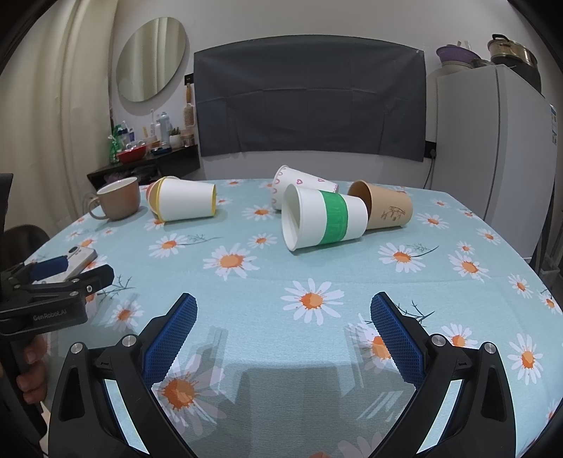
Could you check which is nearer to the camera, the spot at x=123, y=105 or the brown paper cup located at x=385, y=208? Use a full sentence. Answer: Between the spot at x=123, y=105 and the brown paper cup located at x=385, y=208, the one closer to the camera is the brown paper cup located at x=385, y=208.
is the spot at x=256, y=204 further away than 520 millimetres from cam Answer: no
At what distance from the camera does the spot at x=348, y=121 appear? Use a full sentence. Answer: The estimated depth of the spot at x=348, y=121 from the camera is 85.3 centimetres.
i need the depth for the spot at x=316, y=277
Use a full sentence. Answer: In this image, the depth of the spot at x=316, y=277 is roughly 20.9 centimetres.
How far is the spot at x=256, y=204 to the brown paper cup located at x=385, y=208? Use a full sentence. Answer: A straight line from the spot at x=256, y=204 to the brown paper cup located at x=385, y=208 would be 22.2 centimetres long.
